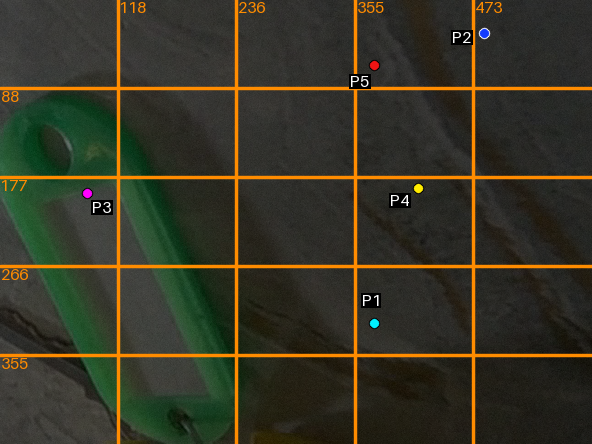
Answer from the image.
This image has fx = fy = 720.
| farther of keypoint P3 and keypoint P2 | keypoint P3 |
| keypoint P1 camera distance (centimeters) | 7.9 |
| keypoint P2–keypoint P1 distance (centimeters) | 3.3 |
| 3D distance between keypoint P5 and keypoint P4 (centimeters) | 1.2 |
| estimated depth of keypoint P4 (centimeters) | 6.9 |
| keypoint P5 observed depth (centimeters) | 6.5 |
